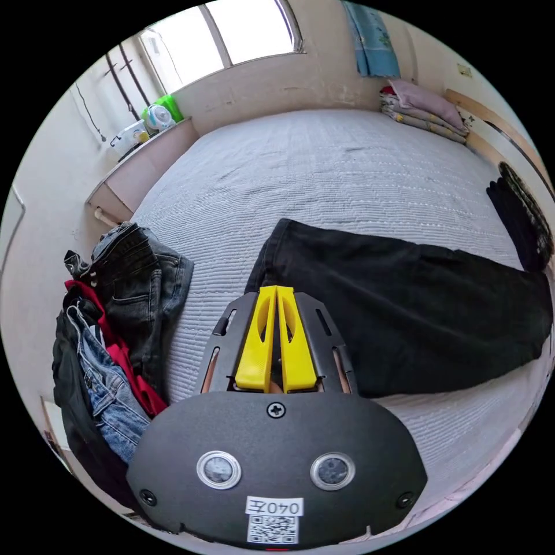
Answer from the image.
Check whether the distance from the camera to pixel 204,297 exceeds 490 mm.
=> No.
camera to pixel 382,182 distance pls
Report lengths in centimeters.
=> Approximately 39.8 cm.
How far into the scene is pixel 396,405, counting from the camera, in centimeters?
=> Approximately 17.8 cm.
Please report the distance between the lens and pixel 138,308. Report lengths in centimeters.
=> Approximately 26.3 cm.
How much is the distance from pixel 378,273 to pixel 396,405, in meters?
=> Approximately 0.237 m.
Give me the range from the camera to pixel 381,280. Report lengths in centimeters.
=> Approximately 26.4 cm.
